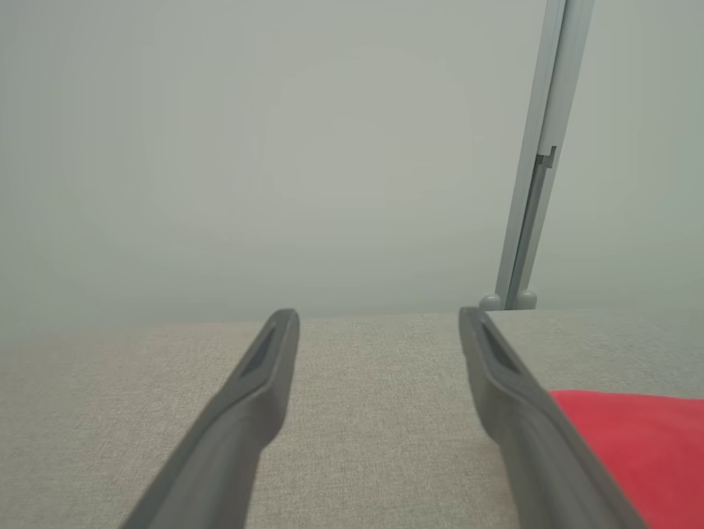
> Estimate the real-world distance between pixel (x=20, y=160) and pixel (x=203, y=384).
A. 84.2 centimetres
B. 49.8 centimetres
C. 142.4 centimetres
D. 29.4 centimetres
B
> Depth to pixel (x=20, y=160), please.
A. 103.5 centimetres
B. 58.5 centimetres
B
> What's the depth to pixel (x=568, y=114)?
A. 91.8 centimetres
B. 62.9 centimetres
B
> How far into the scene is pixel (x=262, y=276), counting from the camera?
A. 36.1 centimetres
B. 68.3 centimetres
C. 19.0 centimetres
B
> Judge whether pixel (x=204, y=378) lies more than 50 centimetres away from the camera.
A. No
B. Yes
A
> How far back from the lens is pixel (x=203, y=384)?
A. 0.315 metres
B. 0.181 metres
A
